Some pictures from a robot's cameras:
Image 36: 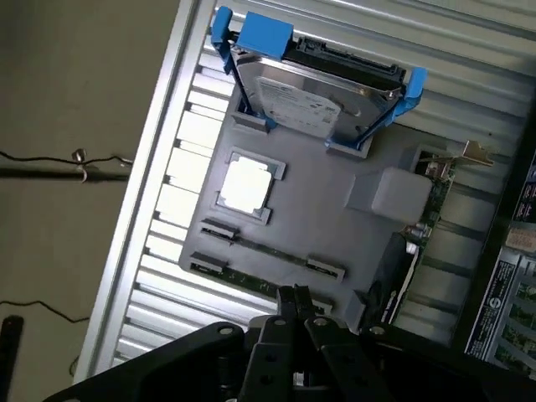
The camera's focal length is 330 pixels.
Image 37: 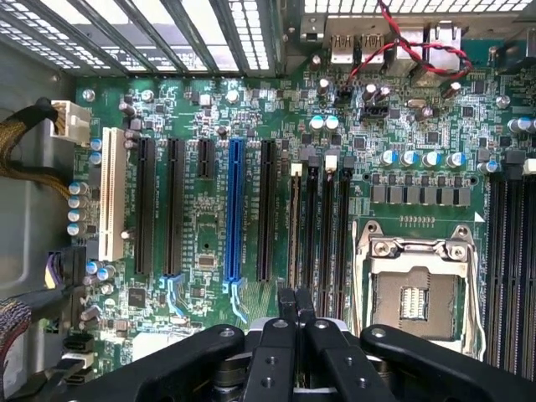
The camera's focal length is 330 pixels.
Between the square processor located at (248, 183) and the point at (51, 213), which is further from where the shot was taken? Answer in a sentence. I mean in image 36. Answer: Given the point at (51, 213) and the square processor located at (248, 183), the farther one from the lens is the point at (51, 213).
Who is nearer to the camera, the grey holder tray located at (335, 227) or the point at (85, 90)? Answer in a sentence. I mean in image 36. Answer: Comparing the grey holder tray located at (335, 227) with the point at (85, 90), the nearer to the camera is the grey holder tray located at (335, 227).
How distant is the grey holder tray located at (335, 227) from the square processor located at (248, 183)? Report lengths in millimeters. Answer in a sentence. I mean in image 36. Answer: The square processor located at (248, 183) and the grey holder tray located at (335, 227) sit about 96 millimetres from each other.
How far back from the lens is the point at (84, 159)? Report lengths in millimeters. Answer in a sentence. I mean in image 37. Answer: The photo places the point at (84, 159) at a depth of 225 millimetres.
